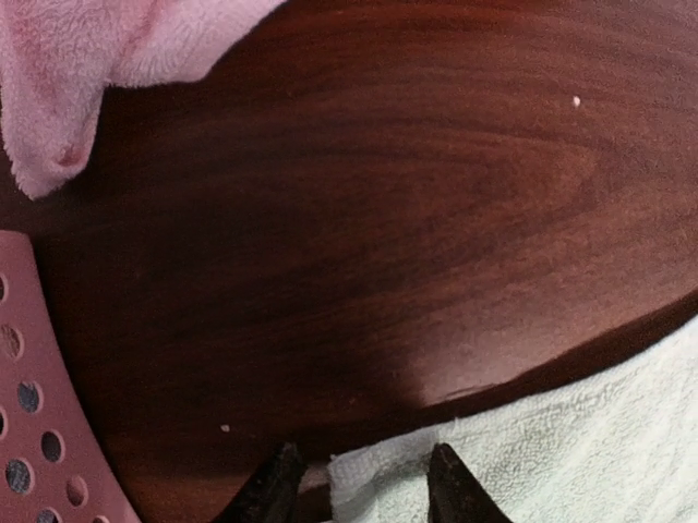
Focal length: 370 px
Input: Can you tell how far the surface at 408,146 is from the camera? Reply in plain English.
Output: The surface at 408,146 has a depth from the camera of 9.0 cm.
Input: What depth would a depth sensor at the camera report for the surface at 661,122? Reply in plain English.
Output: In this image, the depth of the surface at 661,122 is roughly 9.6 cm.
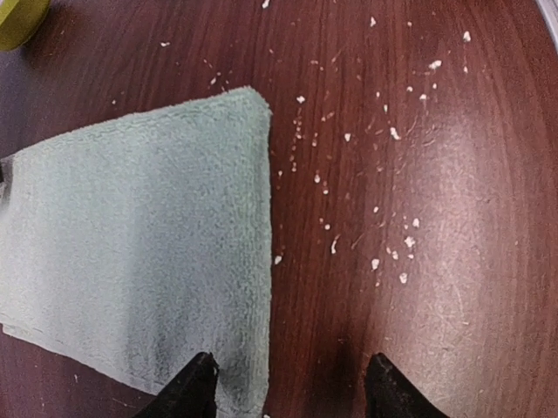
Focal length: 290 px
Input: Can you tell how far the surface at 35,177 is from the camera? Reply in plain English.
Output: The surface at 35,177 has a depth from the camera of 16.4 cm.
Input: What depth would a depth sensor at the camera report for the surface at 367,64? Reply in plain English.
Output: In this image, the depth of the surface at 367,64 is roughly 12.6 cm.
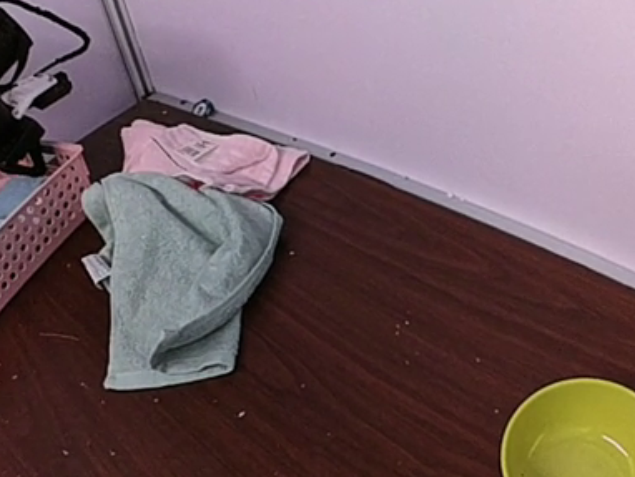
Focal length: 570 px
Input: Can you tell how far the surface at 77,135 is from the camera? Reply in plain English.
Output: The surface at 77,135 has a depth from the camera of 90.3 cm.
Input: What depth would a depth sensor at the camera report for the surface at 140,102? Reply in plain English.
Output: In this image, the depth of the surface at 140,102 is roughly 90.8 cm.
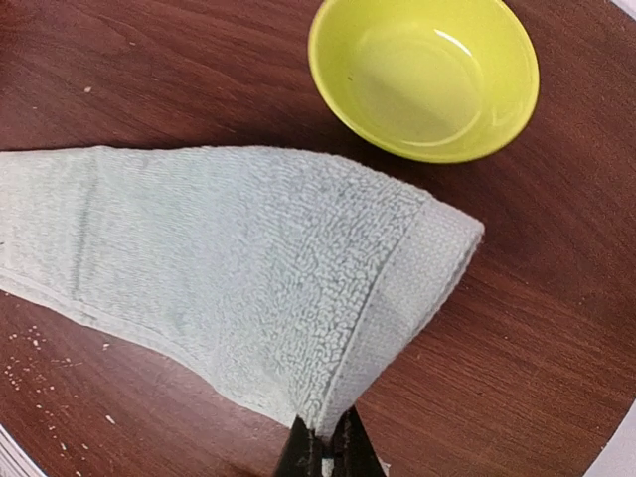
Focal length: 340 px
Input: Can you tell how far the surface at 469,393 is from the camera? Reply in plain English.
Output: The surface at 469,393 has a depth from the camera of 18.3 cm.
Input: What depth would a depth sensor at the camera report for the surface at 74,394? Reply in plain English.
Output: In this image, the depth of the surface at 74,394 is roughly 21.6 cm.
